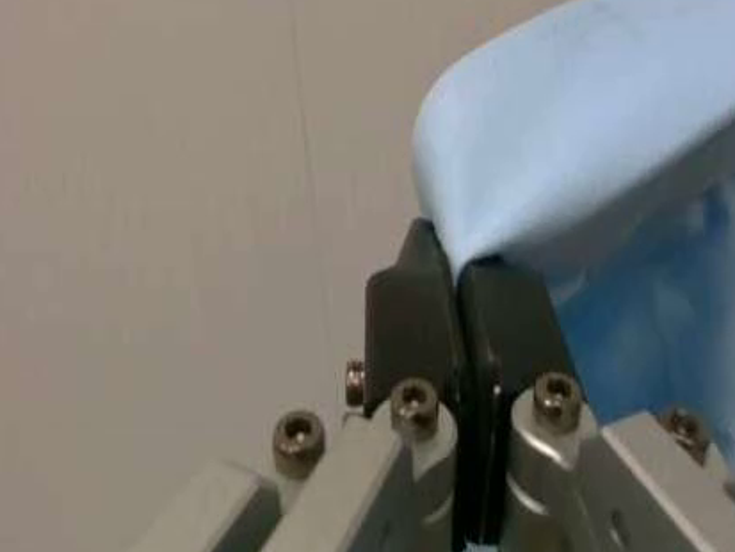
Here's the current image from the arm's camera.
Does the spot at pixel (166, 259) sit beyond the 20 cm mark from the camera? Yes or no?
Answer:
Yes
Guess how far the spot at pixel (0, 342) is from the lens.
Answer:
46.6 cm
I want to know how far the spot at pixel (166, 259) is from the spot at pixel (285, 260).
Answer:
10.1 cm
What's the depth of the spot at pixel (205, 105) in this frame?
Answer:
48.7 cm
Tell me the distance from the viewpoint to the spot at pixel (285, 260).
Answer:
52.3 cm
